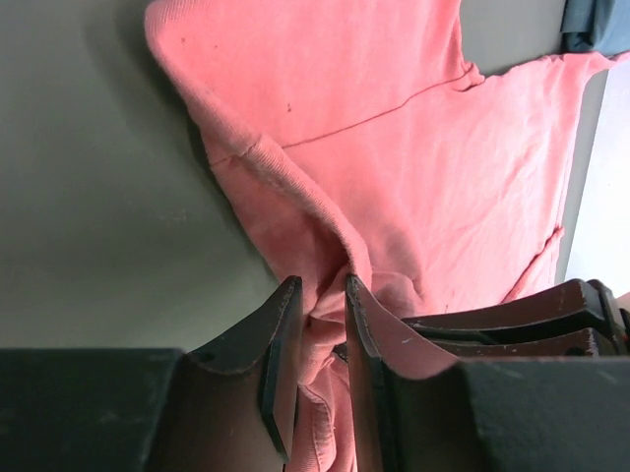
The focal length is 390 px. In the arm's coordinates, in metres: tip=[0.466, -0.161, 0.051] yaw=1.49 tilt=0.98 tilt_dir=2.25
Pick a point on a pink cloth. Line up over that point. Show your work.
Pink cloth: at (368, 156)
Spot straight below the gripper: (294, 276)
Offset right in the image ≈ 0.061 m
Offset up in the image ≈ 0.045 m
Image right, in the arm's axes = (cos(yaw), sin(yaw)) = (cos(1.49), sin(1.49)) = (0.081, 0.997)
Image up, in the arm's axes = (-sin(yaw), cos(yaw)) = (-0.997, 0.081)
Move = offset right · image right + offset up · image up = 0.061 · (0.081, 0.997) + 0.045 · (-0.997, 0.081) = (-0.040, 0.064) m
New position = tip + move = (0.466, -0.161) + (-0.040, 0.064) = (0.426, -0.097) m
Length of the move = √((-0.040)² + 0.064²) = 0.075 m
Lined up to begin with (within 0.02 m)? 0.075 ≥ 0.02, so no
